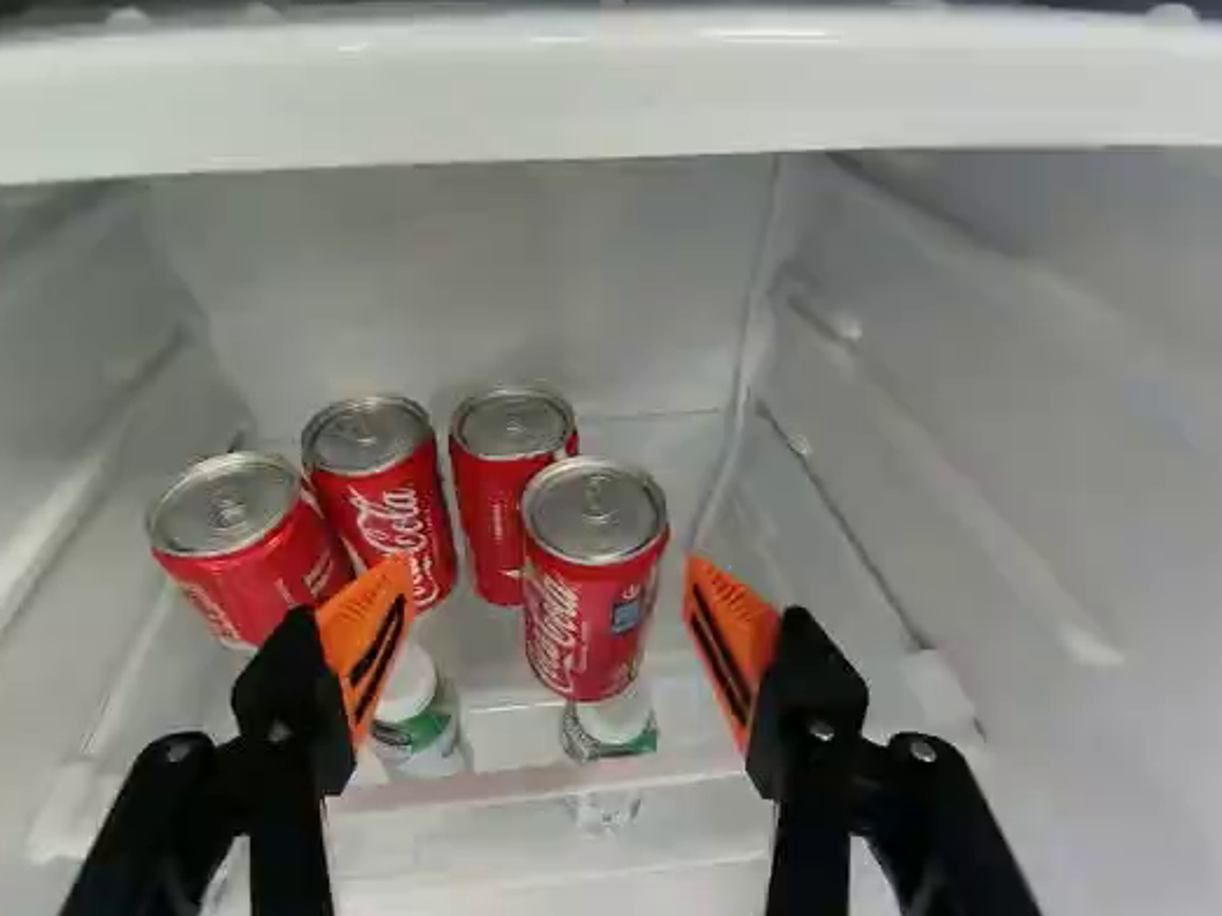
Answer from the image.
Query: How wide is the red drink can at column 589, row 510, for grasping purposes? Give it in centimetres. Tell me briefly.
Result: Just about 4.8 centimeters.
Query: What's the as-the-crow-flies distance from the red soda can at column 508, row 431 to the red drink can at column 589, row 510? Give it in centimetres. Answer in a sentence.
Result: It comes to 5.7 centimeters.
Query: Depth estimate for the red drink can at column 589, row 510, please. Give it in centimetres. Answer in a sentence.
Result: Its depth is about 20.5 centimeters.
